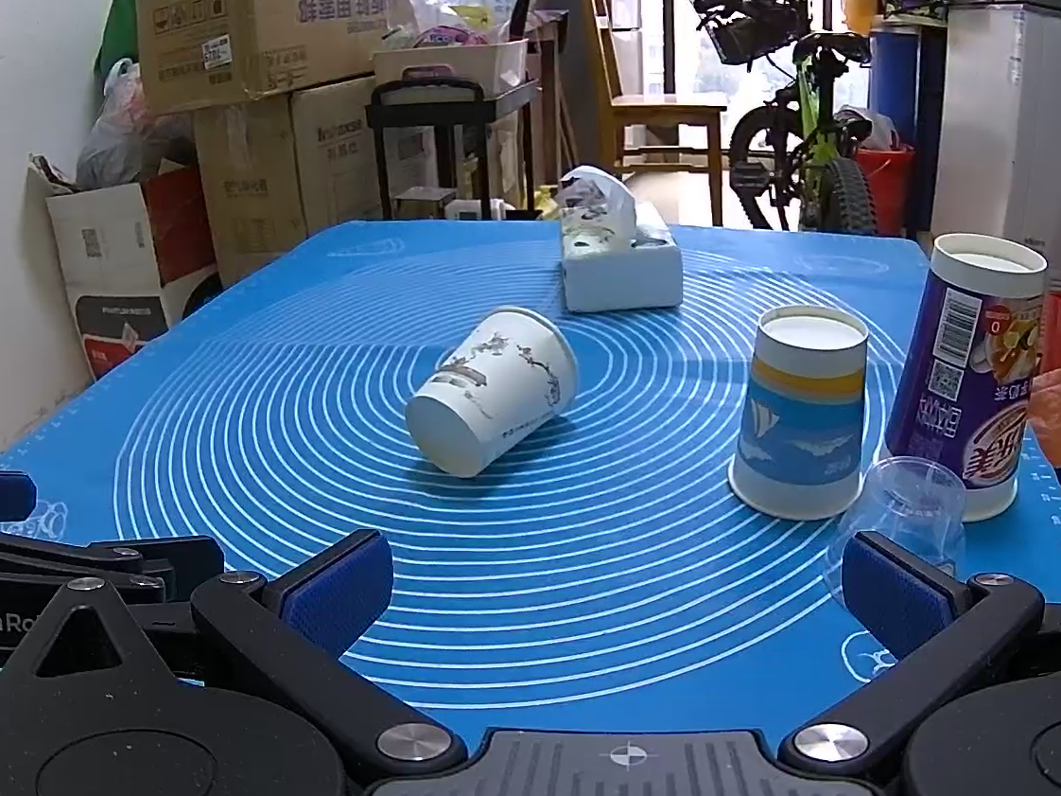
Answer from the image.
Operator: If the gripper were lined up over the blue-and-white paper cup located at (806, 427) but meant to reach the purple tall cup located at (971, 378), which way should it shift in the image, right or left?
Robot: right
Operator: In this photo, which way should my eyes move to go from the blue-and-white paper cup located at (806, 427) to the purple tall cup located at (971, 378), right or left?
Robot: right
